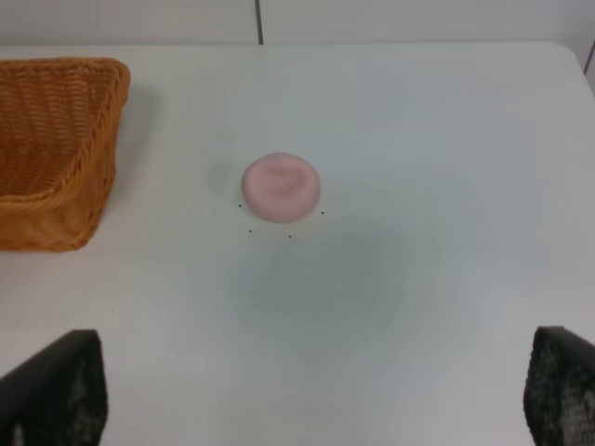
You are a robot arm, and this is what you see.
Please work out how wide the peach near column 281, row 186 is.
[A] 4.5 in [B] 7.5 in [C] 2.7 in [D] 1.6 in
[C] 2.7 in
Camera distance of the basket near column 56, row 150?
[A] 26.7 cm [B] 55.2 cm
[B] 55.2 cm
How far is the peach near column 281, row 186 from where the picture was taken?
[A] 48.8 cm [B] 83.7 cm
[A] 48.8 cm
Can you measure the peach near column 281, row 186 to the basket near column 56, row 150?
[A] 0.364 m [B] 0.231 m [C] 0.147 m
[B] 0.231 m
